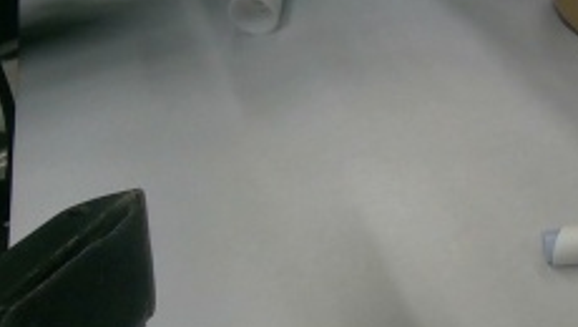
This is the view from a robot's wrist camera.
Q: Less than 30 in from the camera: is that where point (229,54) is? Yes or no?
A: Yes.
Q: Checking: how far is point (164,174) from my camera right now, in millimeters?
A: 250
